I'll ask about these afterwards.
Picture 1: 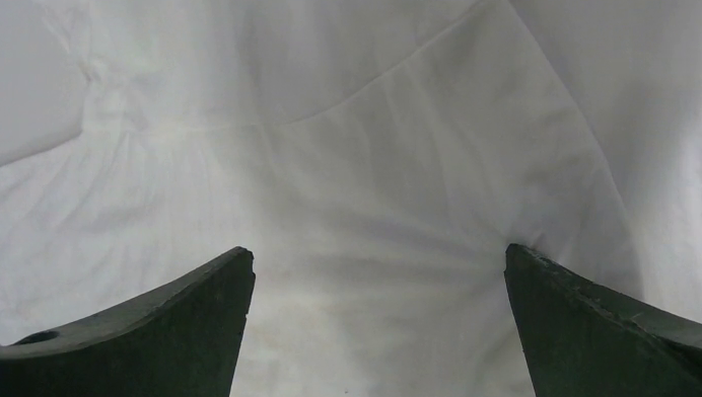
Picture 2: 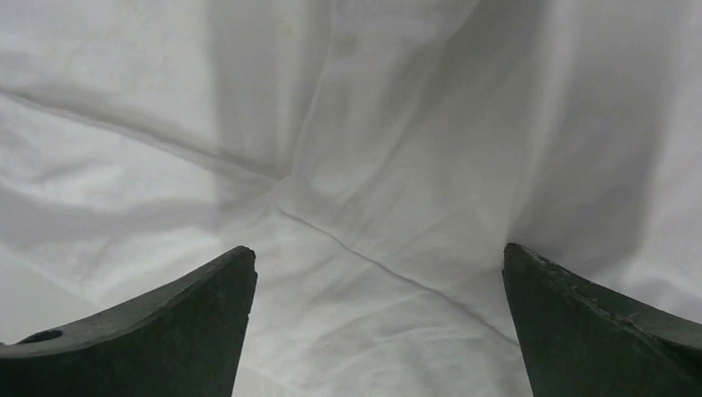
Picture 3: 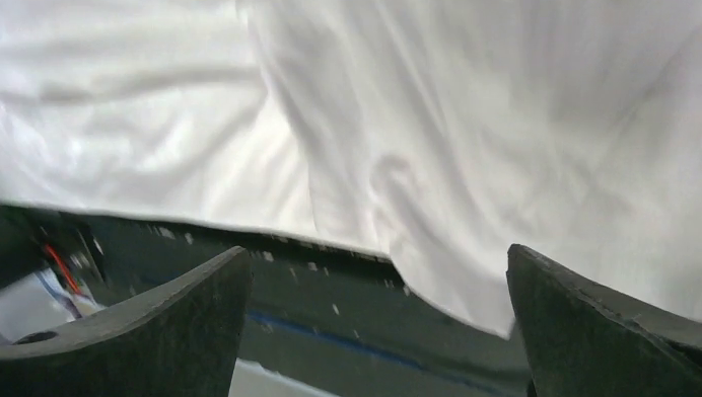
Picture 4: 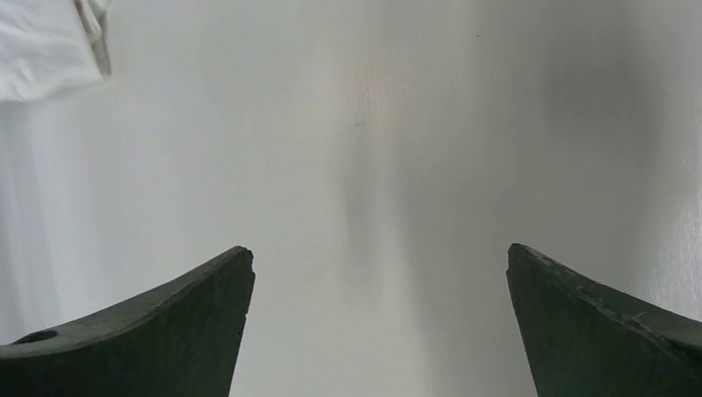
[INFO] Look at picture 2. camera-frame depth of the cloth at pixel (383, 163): 0.154m.
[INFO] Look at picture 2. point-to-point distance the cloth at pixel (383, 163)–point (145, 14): 0.110m.
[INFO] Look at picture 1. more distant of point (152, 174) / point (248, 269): Point (152, 174).
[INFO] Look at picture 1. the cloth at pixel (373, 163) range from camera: 0.162m.
